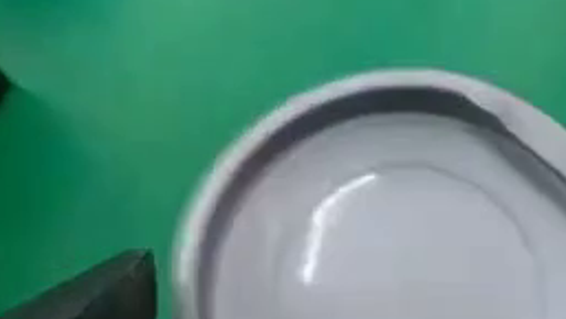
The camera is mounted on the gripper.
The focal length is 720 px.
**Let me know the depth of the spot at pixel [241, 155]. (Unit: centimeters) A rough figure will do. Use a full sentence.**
Along the camera's viewing axis, the spot at pixel [241, 155] is 10 cm out.

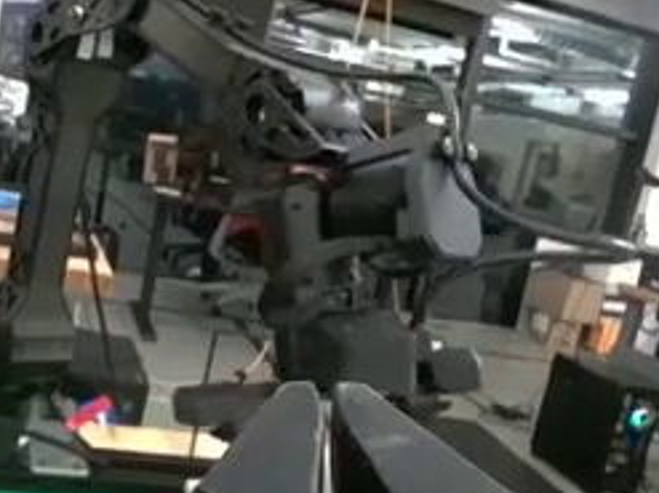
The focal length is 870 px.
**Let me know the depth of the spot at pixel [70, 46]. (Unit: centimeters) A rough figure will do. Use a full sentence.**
Along the camera's viewing axis, the spot at pixel [70, 46] is 66 cm out.

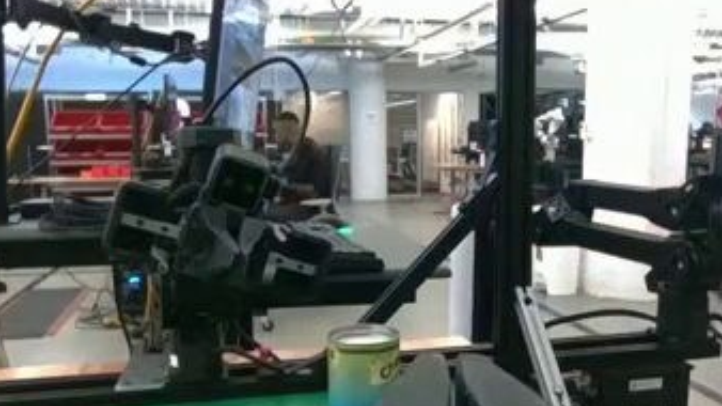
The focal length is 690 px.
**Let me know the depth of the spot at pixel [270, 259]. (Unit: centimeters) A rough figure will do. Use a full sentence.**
Along the camera's viewing axis, the spot at pixel [270, 259] is 61 cm out.

